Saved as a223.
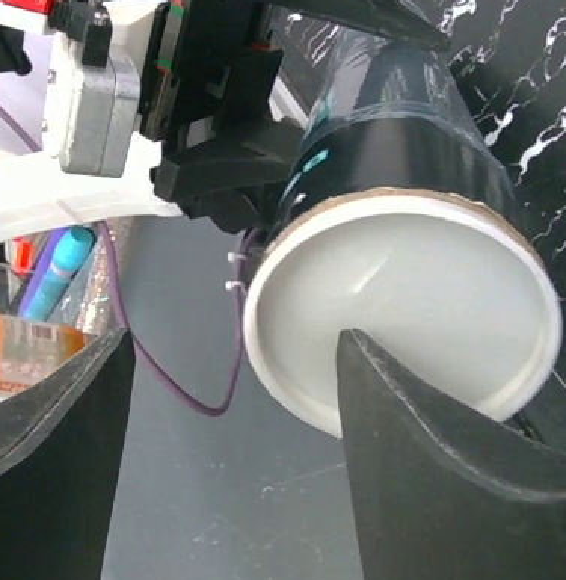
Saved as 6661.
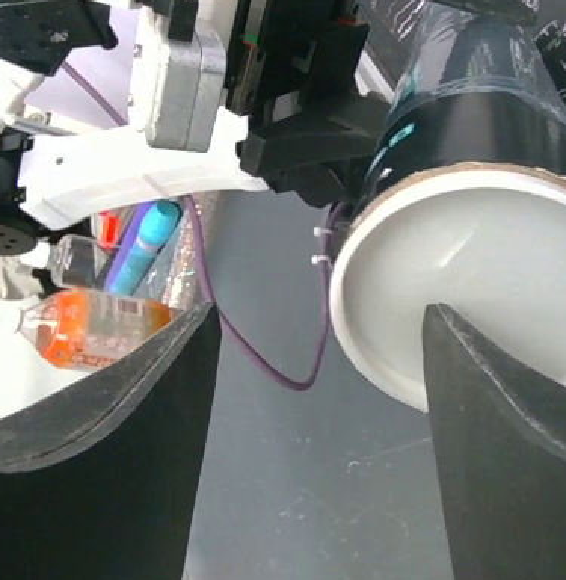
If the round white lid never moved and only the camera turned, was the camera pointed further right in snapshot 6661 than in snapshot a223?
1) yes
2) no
2

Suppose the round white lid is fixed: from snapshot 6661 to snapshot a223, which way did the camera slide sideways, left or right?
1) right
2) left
1

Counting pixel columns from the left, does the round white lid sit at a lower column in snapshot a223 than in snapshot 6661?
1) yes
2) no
1

